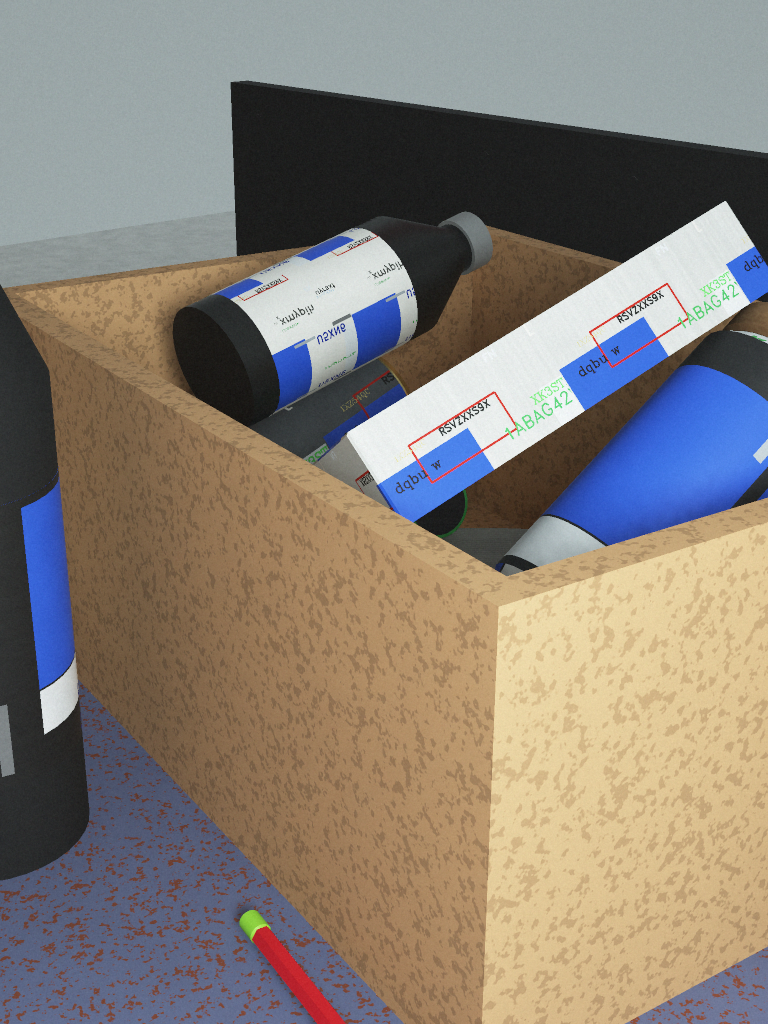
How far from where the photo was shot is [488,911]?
40.6 cm

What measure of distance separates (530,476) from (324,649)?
0.382 m

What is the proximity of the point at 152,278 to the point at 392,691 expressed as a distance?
352mm

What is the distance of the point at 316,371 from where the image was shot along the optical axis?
66.1cm

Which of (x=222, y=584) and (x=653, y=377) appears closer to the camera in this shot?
(x=222, y=584)

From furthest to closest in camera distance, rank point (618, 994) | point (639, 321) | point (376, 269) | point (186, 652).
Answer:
point (376, 269) → point (186, 652) → point (639, 321) → point (618, 994)

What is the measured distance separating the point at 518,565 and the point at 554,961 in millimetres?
131

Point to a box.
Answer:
(551, 368)

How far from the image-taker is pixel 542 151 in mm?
1060

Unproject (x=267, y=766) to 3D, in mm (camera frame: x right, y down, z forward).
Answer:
(-42, 92, 511)

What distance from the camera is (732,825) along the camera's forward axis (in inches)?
18.20

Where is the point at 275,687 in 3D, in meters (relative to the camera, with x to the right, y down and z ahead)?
(-0.038, 0.061, 0.491)

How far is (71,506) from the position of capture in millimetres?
628

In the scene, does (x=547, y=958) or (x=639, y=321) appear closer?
(x=547, y=958)

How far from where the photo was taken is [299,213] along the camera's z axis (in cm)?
129.9

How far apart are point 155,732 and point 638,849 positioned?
0.240 metres

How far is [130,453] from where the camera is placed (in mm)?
556

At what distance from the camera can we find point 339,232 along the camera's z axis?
126.3cm
